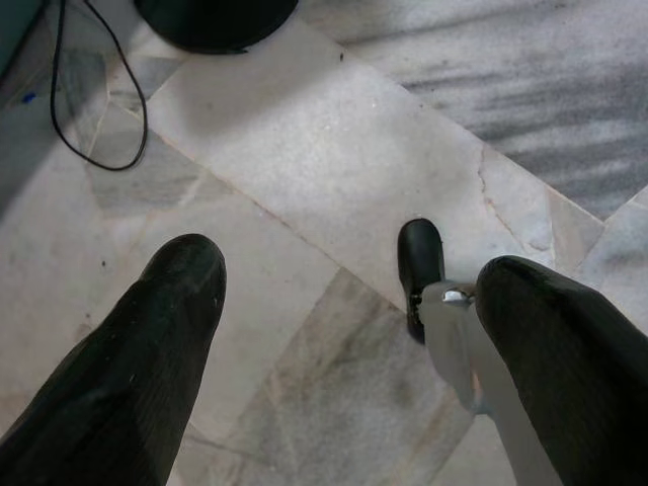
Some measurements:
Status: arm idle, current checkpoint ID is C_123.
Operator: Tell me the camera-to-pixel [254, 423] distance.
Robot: 67.0 cm.
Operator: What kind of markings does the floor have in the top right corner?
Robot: Dark grey streaks
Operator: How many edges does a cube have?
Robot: A cube has twelve edges.
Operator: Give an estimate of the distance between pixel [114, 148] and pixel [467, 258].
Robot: 60.8 cm.
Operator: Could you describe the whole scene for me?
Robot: The camera looks down at a floor of pale and grey stone pieces, with a dark gripper finger on each side. A grey object with a black end is next to the right finger. A looped black cable lies at the upper left, and part of a dark rounded object shows at the top.
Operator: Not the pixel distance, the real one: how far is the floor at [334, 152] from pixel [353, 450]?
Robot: 47.8 cm.
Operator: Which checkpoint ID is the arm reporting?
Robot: C_123
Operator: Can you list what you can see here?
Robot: I can see two dark gripper fingers, a grey and black object, a thin black cable, a dark rounded object at the top, and a stone-tiled floor.
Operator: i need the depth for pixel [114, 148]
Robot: 68.9 cm.
